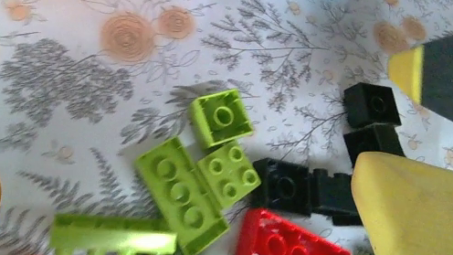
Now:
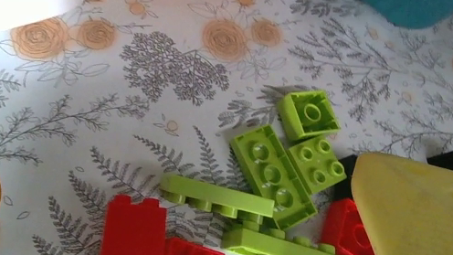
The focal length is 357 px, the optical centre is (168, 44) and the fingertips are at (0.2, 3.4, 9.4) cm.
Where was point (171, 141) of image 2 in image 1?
[64, 171]
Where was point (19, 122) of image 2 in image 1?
out of view
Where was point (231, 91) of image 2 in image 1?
[136, 99]
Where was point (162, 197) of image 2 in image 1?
[49, 248]
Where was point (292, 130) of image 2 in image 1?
[203, 138]
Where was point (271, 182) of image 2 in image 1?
[179, 202]
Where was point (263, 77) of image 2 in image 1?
[173, 76]
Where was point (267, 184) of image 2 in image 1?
[175, 204]
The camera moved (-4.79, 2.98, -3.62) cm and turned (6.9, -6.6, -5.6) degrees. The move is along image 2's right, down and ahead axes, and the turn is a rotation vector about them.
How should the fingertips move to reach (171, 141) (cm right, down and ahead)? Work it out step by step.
Same point in image 1: (64, 171)
Lens distortion: small
Without the rotation = (64, 171) rotated by (-6.9, 6.6, 5.6) degrees = (89, 208)
Shift in x = 89 - 171 = -82 px
Pixels from centre = 89 - 168 = -79 px
Depth = (focal length * move right - pixels from centre * move ahead) / shift = (357 * (-4.79) - (-79) * (-3.62)) / (-82) = (-1710.03 - 285.98) / (-82) = -1996.01 / (-82) = 24.3 cm
Right of the camera = (x - centre x) * depth / focal length = (171 - 168) * 24.3 / 357 = 0.2 cm
Down from the camera = (y - centre y) * depth / focal length = (141 - 44) * 24.3 / 357 = 6.6 cm
Offset = (right, down, depth) - fingertips = (0.2, 6.6, 24.3) - (0.2, 3.4, 9.4) = (0.0, 3.2, 14.9) cm
Would closing now pinch that exact spot? no
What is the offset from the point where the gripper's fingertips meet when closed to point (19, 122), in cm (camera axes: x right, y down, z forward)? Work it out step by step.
Same point in image 1: out of view, so can't triangulate
Depth ≈ 22.7 cm
Right of the camera = (x - centre x) * depth / focal length = (19 - 168) * 22.7 / 357 = -9.5 cm
Down from the camera = (y - centre y) * depth / focal length = (122 - 44) * 22.7 / 357 = 5.0 cm
Offset = (right, down, depth) - fingertips = (-9.5, 5.0, 22.7) - (0.2, 3.4, 9.4) = (-9.7, 1.6, 13.3) cm
Would closing now pinch that exact spot? no
